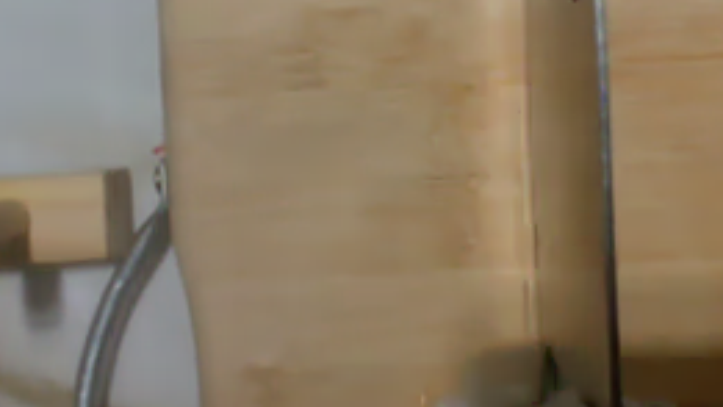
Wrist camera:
From the lens, the surface at column 261, row 375 is about 23.6cm away.
Straight-line distance, the surface at column 45, row 300 to the surface at column 674, row 26: 15.4cm.
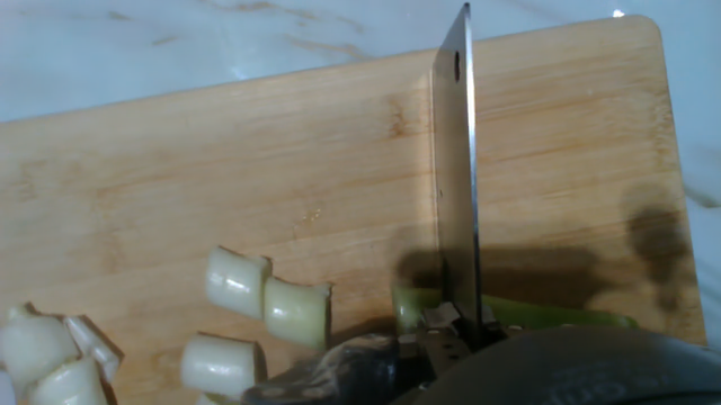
From the lens, the surface at column 197, row 385 is about 22.8cm away.
Straight-line distance, the surface at column 615, row 91 to the surface at column 402, row 257: 12.9cm.
